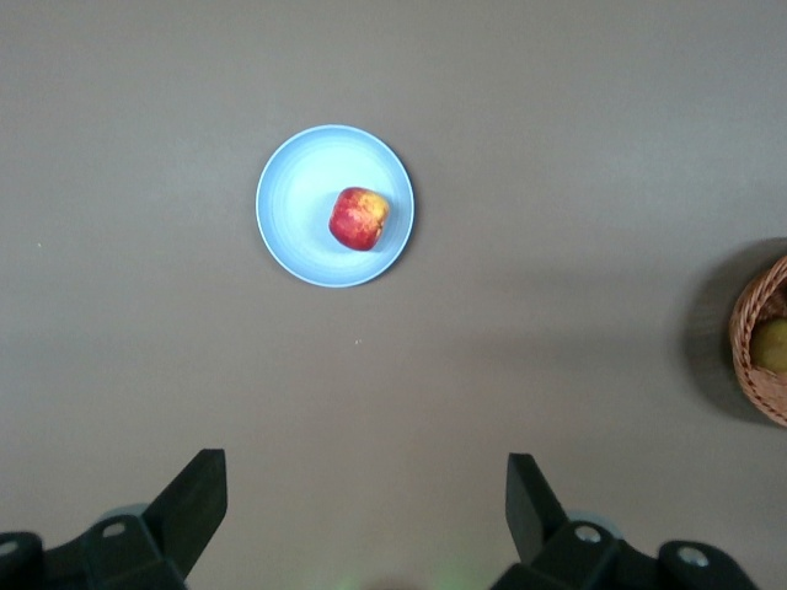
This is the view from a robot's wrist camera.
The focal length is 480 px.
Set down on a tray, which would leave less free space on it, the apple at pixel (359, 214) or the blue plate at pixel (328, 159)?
the blue plate
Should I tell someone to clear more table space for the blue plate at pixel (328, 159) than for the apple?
yes
